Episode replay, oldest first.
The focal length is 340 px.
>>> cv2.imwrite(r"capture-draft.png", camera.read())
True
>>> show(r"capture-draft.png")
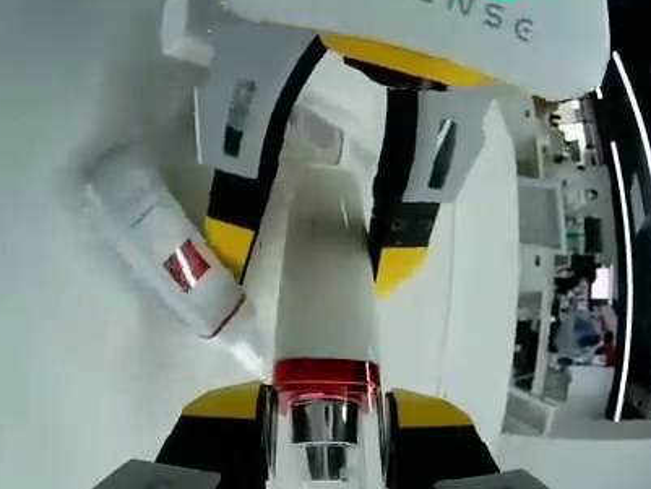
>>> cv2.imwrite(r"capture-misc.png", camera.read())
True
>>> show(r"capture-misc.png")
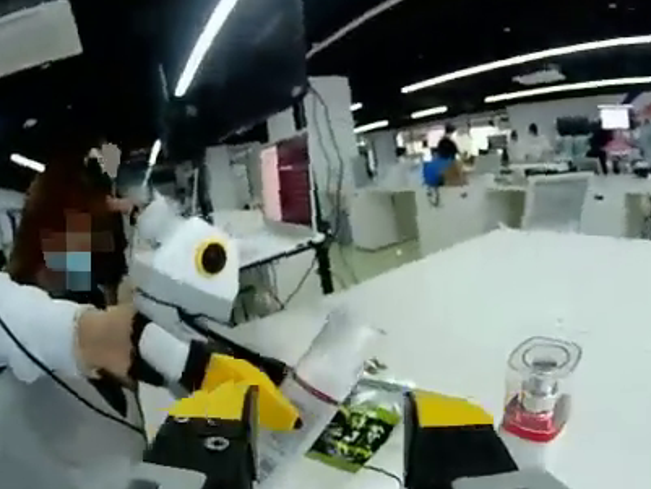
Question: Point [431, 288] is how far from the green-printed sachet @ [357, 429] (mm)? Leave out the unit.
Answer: 456

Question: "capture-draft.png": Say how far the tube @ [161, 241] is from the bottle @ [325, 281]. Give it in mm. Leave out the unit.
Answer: 66

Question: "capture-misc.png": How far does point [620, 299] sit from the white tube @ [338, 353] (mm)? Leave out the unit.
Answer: 620

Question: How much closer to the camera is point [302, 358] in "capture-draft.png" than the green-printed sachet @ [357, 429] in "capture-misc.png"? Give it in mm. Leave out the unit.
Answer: 232

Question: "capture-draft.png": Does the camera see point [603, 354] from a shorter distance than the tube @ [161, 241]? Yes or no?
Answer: No.

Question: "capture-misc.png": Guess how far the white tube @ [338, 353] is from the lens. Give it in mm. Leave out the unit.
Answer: 150

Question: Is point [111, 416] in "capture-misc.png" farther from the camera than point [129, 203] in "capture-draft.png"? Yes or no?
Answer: Yes.

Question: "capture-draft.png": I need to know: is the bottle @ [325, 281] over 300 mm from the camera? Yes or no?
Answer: No.

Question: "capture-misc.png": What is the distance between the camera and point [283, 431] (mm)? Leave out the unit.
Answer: 135

